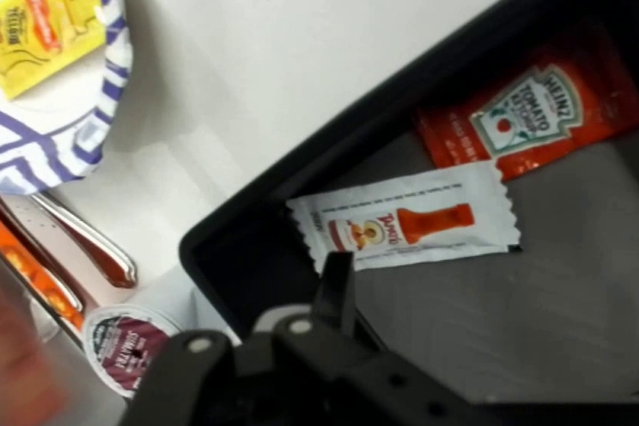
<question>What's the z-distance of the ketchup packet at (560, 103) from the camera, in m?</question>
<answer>0.184m</answer>
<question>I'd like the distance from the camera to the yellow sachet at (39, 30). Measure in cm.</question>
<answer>22.3cm</answer>
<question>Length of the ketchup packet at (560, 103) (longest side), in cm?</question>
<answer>6.9cm</answer>
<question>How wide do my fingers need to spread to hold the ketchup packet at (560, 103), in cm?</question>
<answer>3.5cm</answer>
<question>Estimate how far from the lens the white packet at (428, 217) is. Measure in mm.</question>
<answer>211mm</answer>
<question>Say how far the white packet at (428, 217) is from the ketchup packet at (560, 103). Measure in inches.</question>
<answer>2.5in</answer>
